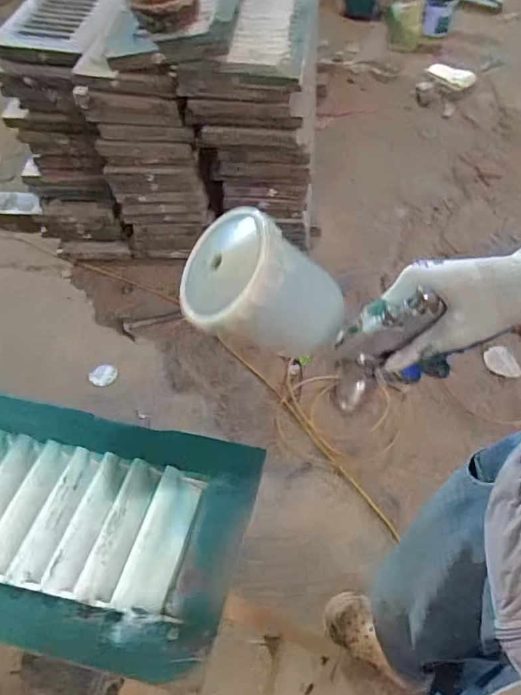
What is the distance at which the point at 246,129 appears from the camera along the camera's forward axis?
1.516 meters

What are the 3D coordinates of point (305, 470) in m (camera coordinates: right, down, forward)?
(0.133, 0.355, 1.416)

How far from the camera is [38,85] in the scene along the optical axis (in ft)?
5.365

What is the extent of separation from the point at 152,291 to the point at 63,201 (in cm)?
45.8

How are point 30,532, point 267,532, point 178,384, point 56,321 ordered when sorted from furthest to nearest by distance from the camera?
point 56,321 → point 178,384 → point 267,532 → point 30,532

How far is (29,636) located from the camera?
1.757 feet

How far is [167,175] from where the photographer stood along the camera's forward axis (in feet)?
5.592

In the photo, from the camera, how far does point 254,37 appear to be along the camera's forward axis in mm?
1468

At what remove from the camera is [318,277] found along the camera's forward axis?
1.194ft

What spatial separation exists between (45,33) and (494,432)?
6.141 ft

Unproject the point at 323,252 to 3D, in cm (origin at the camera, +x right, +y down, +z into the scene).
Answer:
(25.8, -37.6, 203.8)

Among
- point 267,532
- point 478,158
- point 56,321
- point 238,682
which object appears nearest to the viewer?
point 238,682

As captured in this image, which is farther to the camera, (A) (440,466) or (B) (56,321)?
(B) (56,321)

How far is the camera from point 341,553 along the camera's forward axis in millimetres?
1274

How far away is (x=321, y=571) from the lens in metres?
1.234

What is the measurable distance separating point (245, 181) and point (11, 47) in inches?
31.39

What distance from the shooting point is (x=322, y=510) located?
135.4 cm

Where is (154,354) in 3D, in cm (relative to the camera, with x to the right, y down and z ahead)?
(-35.0, 3.0, 170.9)

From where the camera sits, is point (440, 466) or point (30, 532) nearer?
point (30, 532)

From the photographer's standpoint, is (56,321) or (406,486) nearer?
(406,486)

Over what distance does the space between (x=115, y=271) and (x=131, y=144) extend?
548 millimetres

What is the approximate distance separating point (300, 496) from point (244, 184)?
1034 mm

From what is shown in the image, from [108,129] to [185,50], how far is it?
1.098 feet
